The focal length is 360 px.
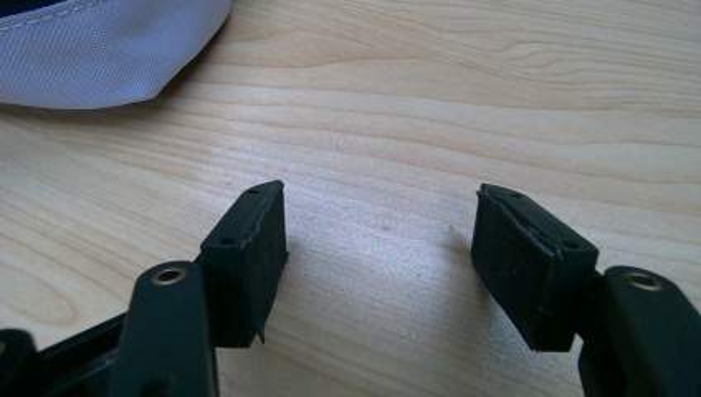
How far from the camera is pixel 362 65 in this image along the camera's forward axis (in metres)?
0.145

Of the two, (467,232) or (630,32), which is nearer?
(467,232)

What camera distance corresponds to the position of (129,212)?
11.2cm

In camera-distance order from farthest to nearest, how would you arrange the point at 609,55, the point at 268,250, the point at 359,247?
the point at 609,55, the point at 359,247, the point at 268,250

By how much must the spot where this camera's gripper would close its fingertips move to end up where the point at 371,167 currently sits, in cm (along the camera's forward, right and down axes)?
(0.8, -0.2, -1.9)

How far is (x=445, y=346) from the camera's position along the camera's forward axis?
0.092m

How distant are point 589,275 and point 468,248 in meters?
0.043

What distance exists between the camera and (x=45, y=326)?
9.4 centimetres

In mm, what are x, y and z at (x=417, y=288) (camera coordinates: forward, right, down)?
(100, 19, 25)

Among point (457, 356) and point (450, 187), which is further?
point (450, 187)

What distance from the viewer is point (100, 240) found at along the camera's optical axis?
0.107 metres

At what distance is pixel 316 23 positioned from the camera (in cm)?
15.9

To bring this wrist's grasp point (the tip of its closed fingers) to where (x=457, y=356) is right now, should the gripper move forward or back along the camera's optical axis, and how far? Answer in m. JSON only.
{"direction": "back", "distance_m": 0.021}

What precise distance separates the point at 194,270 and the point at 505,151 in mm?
105

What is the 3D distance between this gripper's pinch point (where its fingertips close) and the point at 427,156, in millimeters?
31

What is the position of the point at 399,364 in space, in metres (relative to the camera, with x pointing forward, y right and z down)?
(0.090, 0.013, 0.042)

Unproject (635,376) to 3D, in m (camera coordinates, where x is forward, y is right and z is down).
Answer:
(0.048, 0.039, 0.024)

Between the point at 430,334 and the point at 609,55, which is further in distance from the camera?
the point at 609,55

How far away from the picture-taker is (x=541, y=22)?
15.9 centimetres

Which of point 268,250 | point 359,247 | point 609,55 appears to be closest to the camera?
point 268,250

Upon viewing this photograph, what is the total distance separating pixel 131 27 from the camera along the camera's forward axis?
0.108 m

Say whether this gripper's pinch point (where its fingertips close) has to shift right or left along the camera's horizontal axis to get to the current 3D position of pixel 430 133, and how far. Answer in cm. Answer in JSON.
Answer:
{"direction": "right", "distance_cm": 2.0}

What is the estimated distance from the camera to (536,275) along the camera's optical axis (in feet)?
0.222

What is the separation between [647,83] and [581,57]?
2.6 centimetres

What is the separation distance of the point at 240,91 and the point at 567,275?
123 millimetres

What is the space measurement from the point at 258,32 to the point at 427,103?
8.1cm

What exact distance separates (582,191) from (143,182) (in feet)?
0.472
